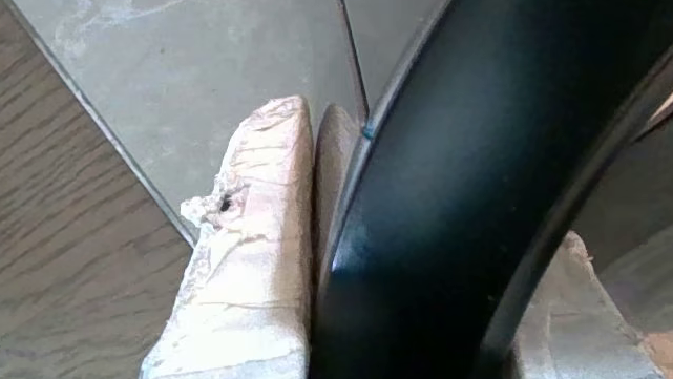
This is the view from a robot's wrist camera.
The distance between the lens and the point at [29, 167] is 40.9 centimetres.
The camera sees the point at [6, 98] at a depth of 39.9 centimetres.
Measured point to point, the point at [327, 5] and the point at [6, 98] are 19.9 centimetres apart.
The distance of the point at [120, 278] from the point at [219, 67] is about 14.8 centimetres.
